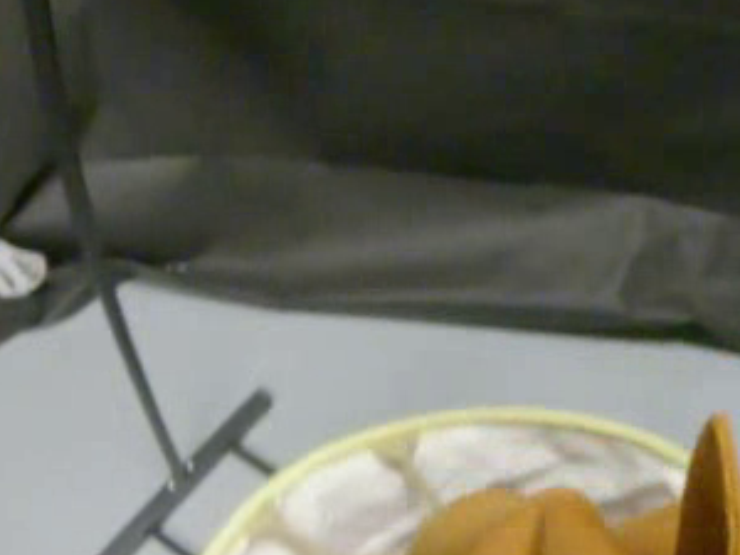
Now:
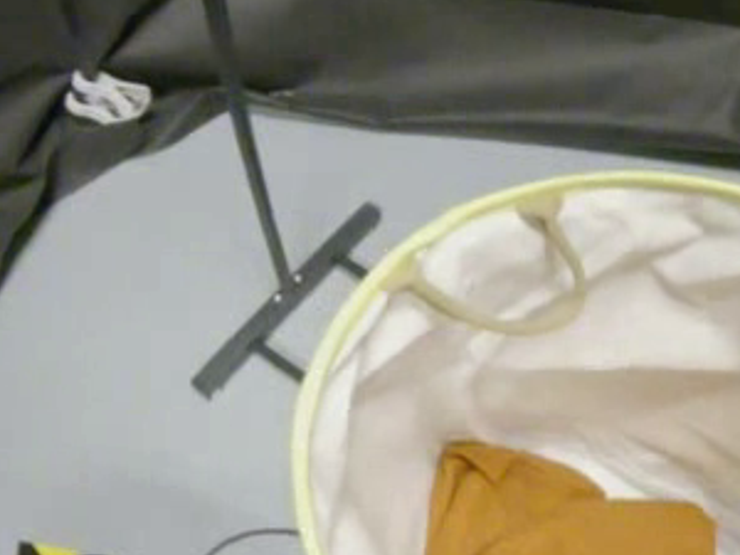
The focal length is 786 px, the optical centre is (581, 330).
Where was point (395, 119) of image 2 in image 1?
[286, 298]
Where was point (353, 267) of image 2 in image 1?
[246, 454]
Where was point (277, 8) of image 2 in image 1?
[167, 178]
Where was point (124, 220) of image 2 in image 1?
[21, 394]
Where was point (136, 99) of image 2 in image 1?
[32, 270]
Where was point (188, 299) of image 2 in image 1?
[83, 480]
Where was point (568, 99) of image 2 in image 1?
[455, 273]
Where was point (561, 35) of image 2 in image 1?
[446, 208]
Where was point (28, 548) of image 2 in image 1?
out of view
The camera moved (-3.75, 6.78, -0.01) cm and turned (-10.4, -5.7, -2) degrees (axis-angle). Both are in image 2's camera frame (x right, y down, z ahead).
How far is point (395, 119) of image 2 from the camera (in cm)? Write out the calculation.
Same point in image 1: (286, 298)
Lens distortion: too large to triangulate
Estimated depth ≈ 93.8 cm
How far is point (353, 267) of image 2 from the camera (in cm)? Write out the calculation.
Same point in image 1: (246, 454)
Lens distortion: too large to triangulate
Estimated depth ≈ 87.5 cm
